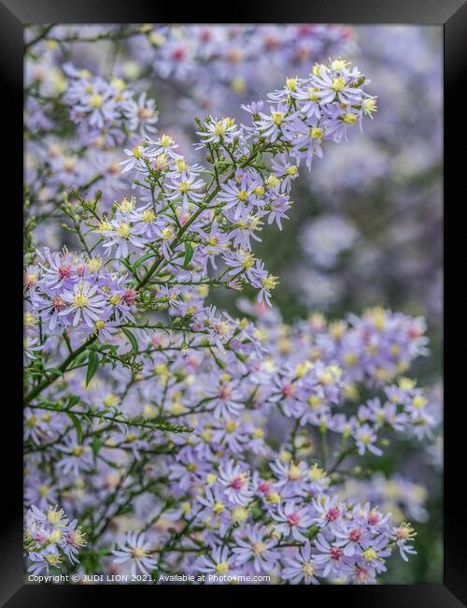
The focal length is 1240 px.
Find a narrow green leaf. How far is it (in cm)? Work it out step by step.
Location: (91, 366)
Opposite edges: (86, 385), (94, 351)
Span in pixels = √((94 − 86)² + (385 − 351)²) = 35 px
Real span ≈ 1.6 cm
Distance from the camera = focal length × real span ÷ span in pixels = 1240 × 1.6 ÷ 35 = 56.7 cm
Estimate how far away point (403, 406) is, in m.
0.69
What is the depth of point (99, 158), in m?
0.70
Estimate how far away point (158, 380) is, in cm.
65.0
